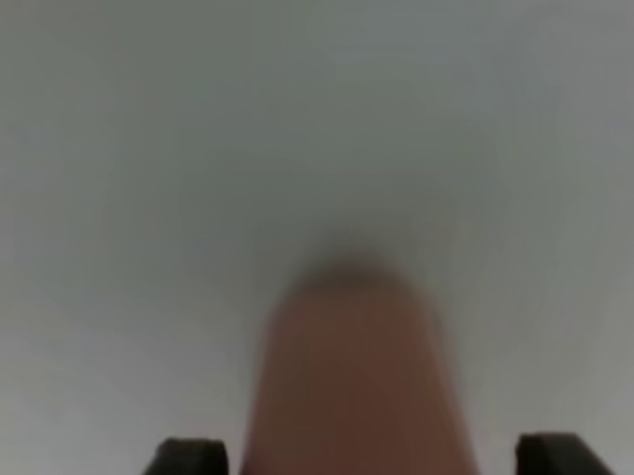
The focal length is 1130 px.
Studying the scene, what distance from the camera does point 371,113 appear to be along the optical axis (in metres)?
0.165

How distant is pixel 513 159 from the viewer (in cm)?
16.7

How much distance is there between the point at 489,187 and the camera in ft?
0.551

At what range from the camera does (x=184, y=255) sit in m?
0.169

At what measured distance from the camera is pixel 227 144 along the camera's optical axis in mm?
166

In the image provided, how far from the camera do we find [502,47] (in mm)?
163

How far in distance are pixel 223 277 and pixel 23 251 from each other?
2.9 cm

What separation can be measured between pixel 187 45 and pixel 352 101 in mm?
25

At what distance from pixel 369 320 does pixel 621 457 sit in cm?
4.7

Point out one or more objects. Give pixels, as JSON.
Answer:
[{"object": "pink bottle", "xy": [354, 451]}]

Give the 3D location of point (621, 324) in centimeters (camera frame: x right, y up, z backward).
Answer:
(4.6, -1.3, -17.3)

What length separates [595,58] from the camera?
16.4 centimetres

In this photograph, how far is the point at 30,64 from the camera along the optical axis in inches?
6.40

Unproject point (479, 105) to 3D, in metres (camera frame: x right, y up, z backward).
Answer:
(0.024, 0.019, -0.165)

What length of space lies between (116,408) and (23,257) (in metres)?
0.027
